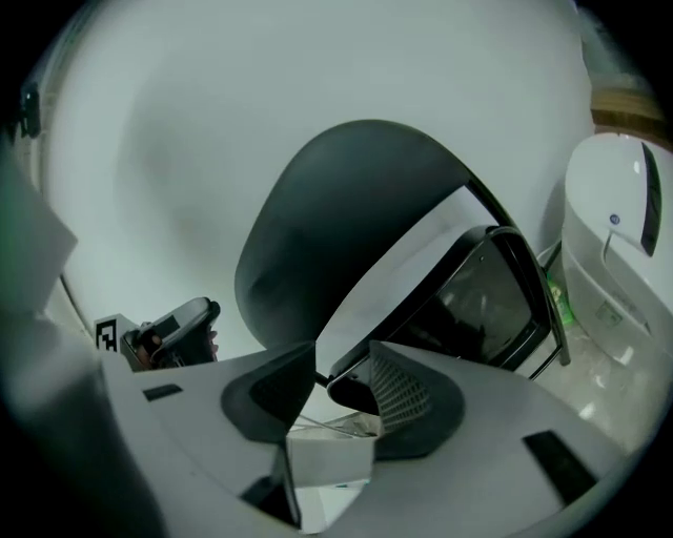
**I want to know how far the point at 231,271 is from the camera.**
27.7 centimeters

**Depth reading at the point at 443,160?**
15.0 centimeters

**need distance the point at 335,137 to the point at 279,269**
19.5 centimeters

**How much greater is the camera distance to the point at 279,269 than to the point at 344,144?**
6.0 centimeters

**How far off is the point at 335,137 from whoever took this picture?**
16.7 centimeters

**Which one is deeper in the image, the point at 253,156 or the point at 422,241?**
the point at 422,241

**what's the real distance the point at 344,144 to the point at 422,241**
20.3 centimeters

